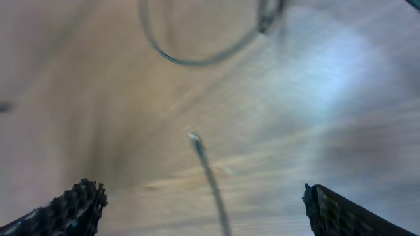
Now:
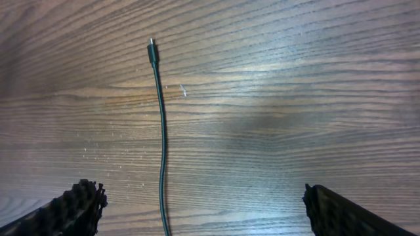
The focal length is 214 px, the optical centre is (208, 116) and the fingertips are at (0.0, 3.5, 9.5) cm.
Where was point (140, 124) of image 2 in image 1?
[199, 205]
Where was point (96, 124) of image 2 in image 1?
[166, 209]
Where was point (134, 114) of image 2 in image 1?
[194, 197]
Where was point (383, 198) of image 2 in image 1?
out of view
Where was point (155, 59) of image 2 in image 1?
[198, 148]
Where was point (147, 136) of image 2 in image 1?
[206, 213]
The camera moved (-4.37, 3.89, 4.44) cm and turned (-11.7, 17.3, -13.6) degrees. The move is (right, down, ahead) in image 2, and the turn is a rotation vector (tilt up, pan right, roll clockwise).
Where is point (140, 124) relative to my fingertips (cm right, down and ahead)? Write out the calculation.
Same point in image 1: (199, 205)
Lens distortion: small
With the camera's turn undone = (199, 205) rotated by (11.7, -17.3, 13.6) degrees = (118, 149)
Disparity in y = 149 - 124 = 25 px
Pixels from centre = 149 - 116 = 33 px
Depth = (focal length × move down - pixels from centre × move ahead) / disparity = (214 × 3.89 - 33 × 4.44) / 25 = (832.46 - 146.52) / 25 = 685.94 / 25 = 27.4 cm
Right of the camera = (x - centre x) × depth / focal length = (140 - 208) × 27.4 / 214 = -8.7 cm
Down from the camera = (y - centre y) × depth / focal length = (124 - 116) × 27.4 / 214 = 1.0 cm
From the fingertips = (right, down, depth) - fingertips = (-8.7, 1.0, 27.4) - (0.0, 3.5, 9.5) = (-8.7, -2.5, 17.9) cm
Would the fingertips close on that exact spot? no
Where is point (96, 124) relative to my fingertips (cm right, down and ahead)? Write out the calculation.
Same point in image 1: (166, 209)
Lens distortion: small
With the camera's turn undone = (166, 209) rotated by (11.7, -17.3, 13.6) degrees = (80, 148)
Disparity in y = 148 - 124 = 24 px
Pixels from centre = 148 - 116 = 32 px
Depth = (focal length × move down - pixels from centre × move ahead) / disparity = (214 × 3.89 - 32 × 4.44) / 24 = (832.46 - 142.08) / 24 = 690.38 / 24 = 28.8 cm
Right of the camera = (x - centre x) × depth / focal length = (96 - 208) × 28.8 / 214 = -15.1 cm
Down from the camera = (y - centre y) × depth / focal length = (124 - 116) × 28.8 / 214 = 1.1 cm
From the fingertips = (right, down, depth) - fingertips = (-15.1, 1.1, 28.8) - (0.0, 3.5, 9.5) = (-15.1, -2.4, 19.3) cm
Would the fingertips close on that exact spot? no
